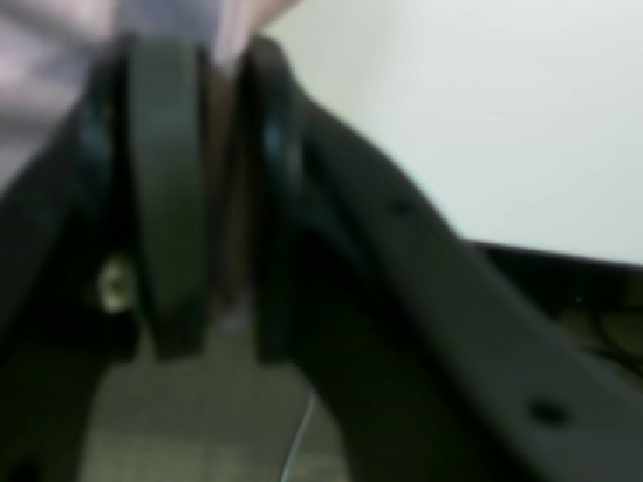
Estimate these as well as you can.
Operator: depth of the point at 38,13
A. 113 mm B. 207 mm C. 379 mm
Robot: A. 113 mm
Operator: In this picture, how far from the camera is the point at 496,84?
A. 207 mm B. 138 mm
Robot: B. 138 mm
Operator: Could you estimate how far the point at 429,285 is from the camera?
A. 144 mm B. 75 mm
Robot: B. 75 mm
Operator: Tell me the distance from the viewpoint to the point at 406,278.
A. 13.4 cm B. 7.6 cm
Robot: B. 7.6 cm
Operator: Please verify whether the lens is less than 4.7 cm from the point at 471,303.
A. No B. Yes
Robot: A. No
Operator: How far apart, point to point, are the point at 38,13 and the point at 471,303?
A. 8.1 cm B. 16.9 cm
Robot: A. 8.1 cm
